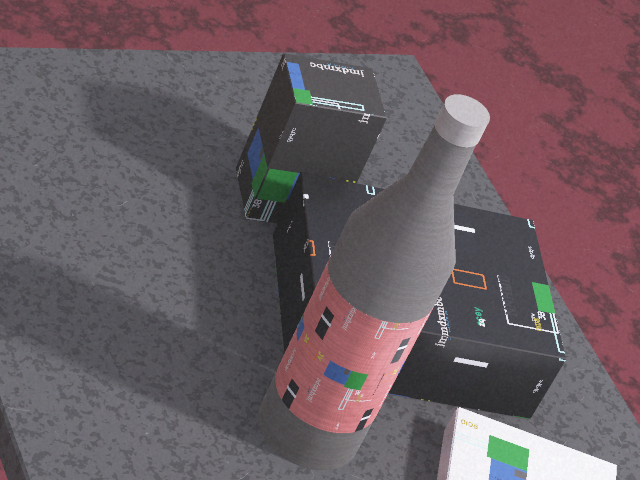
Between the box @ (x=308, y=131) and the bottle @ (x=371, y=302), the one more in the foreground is the bottle.
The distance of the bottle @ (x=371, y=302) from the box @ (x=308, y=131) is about 0.26 meters.
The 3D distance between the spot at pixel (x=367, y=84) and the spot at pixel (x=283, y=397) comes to 0.29 meters.
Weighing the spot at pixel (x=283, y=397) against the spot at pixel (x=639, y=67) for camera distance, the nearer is the spot at pixel (x=283, y=397).
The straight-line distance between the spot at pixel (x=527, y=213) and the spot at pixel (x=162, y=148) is 1.79 meters.
